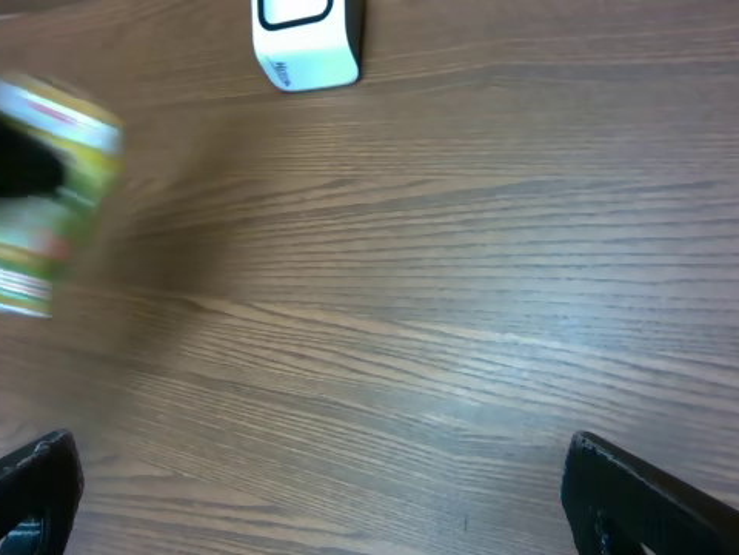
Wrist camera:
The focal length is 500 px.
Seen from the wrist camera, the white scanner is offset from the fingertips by 1.5 cm to the left.
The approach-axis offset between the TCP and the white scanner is 39.9 cm.
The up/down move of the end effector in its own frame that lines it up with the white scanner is 8.5 cm up.
